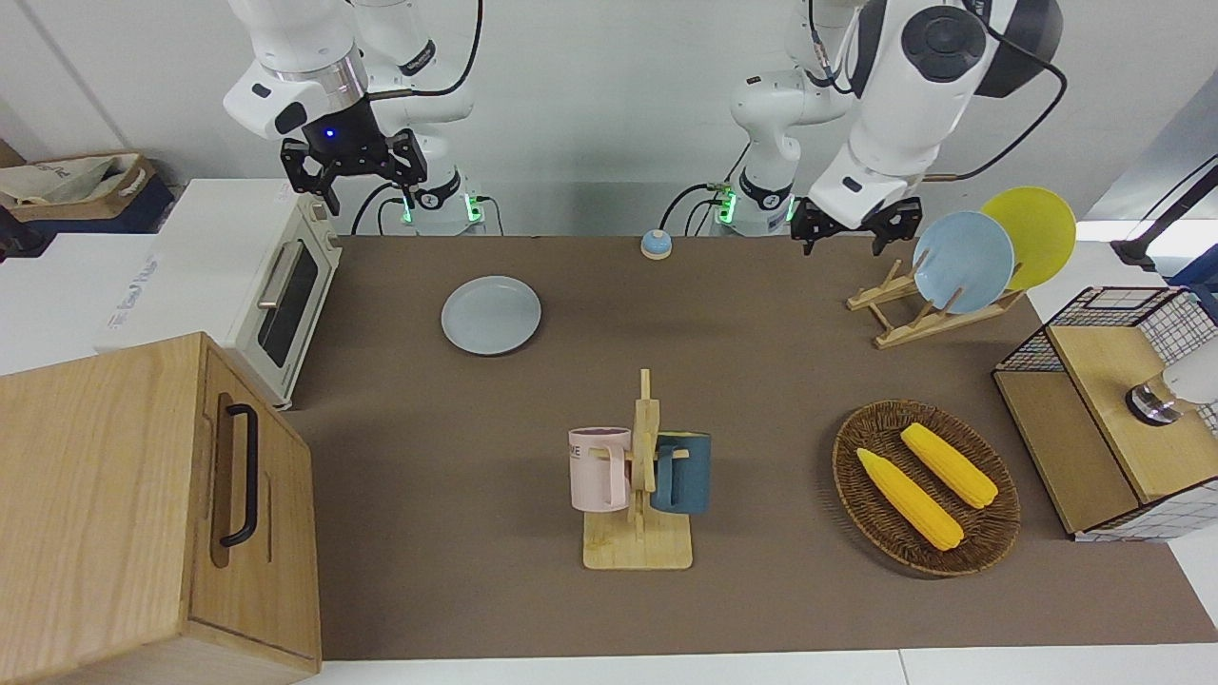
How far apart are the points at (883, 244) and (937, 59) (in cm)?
31.6
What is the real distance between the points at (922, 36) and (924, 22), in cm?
1.4
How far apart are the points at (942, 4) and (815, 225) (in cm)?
30.4
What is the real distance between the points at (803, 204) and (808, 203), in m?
0.006
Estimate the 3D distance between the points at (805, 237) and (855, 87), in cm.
21.7
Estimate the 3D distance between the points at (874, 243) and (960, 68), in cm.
32.8
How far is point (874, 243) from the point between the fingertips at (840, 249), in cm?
4.4
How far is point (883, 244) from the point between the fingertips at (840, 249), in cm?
5.6
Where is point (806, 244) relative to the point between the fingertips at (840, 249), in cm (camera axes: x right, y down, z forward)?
-5.4, -0.5, -1.9
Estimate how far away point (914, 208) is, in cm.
70.4
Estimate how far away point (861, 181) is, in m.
0.611
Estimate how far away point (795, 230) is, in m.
0.757
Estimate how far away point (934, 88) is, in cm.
49.6
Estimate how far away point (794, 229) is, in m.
0.769
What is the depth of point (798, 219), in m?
0.747
